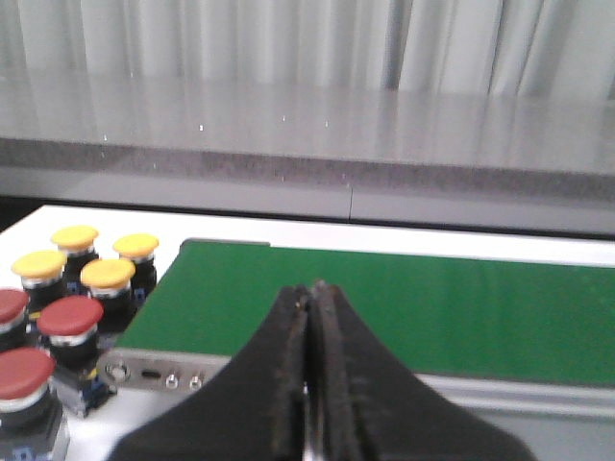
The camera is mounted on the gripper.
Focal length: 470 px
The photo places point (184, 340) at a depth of 29.6 cm.
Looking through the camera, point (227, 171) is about 60.9 cm away.
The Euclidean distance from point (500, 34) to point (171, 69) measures 68.8 cm.
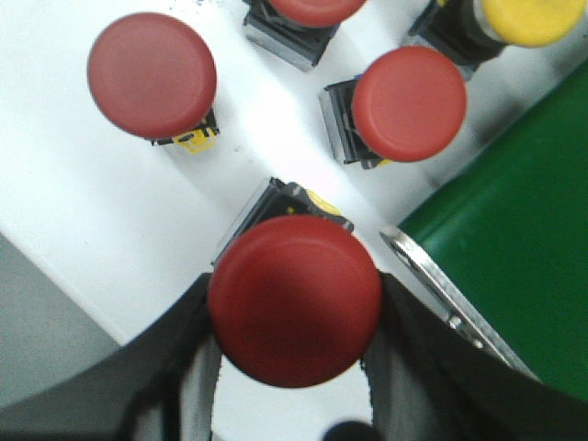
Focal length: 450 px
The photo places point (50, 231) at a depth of 21.0 cm.
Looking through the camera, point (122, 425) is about 5.6 cm away.
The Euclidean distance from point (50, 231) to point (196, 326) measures 14.9 cm.
